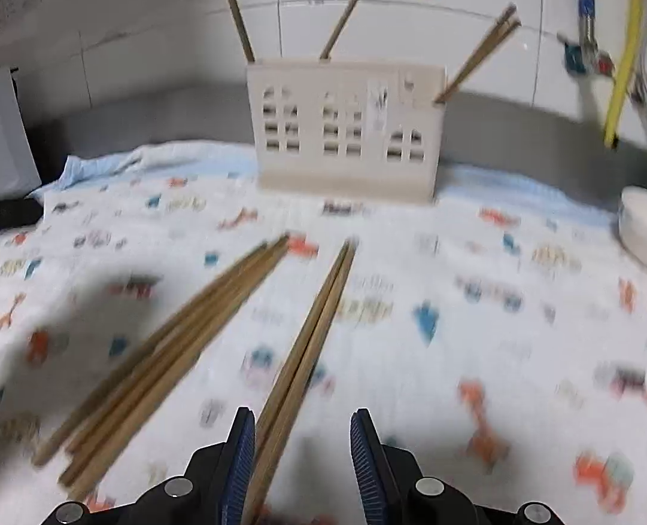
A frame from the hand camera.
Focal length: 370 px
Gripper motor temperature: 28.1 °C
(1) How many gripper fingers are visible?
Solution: Two
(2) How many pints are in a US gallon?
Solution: 8 pints
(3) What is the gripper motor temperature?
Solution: 28.1 °C
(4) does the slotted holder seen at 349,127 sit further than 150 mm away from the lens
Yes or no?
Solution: Yes.
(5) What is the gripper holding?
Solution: The gripper isn't holding anything; its jaws are open and empty.
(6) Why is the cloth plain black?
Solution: The cloth isn't plain black; it is white with small colourful printed figures.
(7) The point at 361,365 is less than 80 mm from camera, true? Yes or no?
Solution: No.
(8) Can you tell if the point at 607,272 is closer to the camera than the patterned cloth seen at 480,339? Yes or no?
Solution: No.
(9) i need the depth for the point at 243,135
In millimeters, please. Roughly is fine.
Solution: 474 mm.
